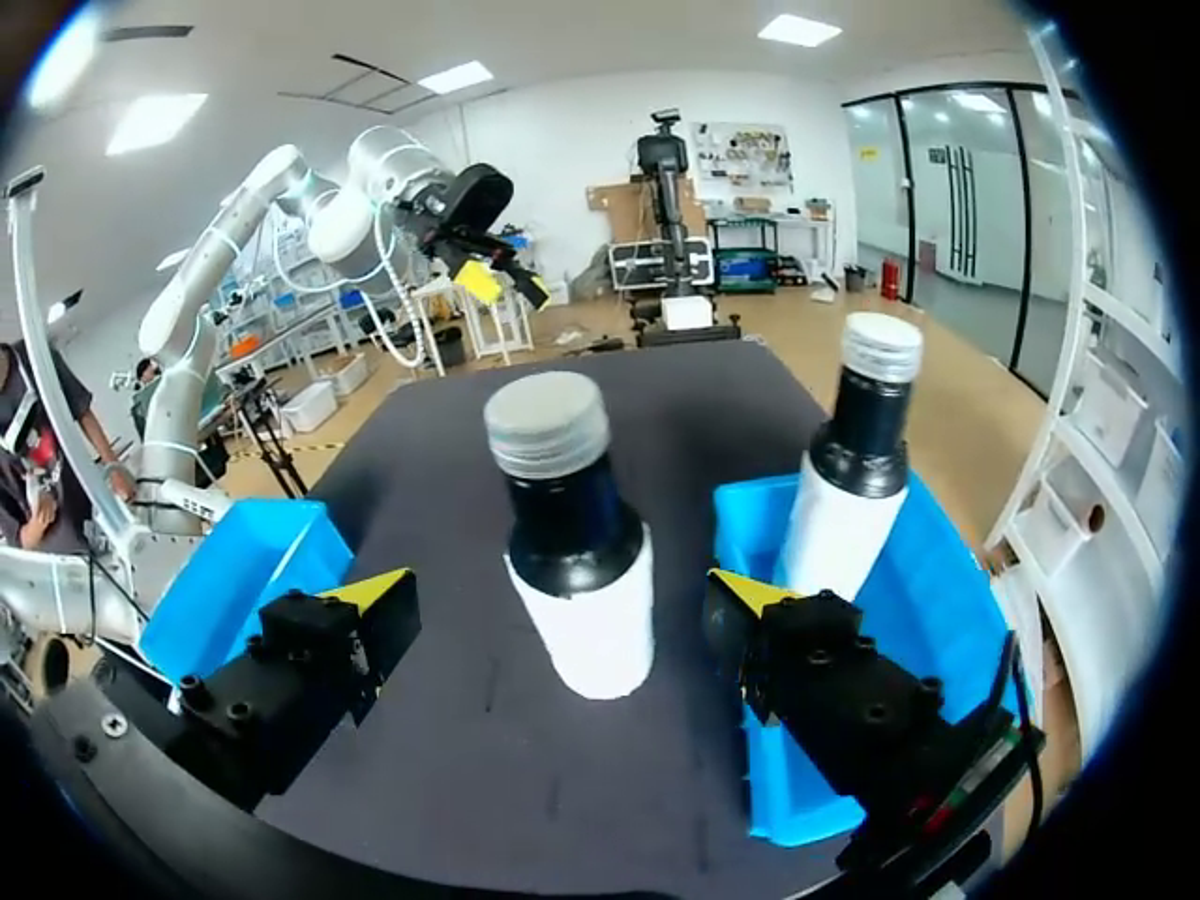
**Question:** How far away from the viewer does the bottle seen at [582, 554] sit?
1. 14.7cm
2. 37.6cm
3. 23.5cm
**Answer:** 1

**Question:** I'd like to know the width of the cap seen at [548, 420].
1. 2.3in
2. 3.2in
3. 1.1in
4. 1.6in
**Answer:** 4

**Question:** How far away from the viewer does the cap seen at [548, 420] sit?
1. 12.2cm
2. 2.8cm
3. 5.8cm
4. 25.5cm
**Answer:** 1

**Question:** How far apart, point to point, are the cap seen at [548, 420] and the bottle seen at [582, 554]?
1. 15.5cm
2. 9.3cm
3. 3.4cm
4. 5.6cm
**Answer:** 4

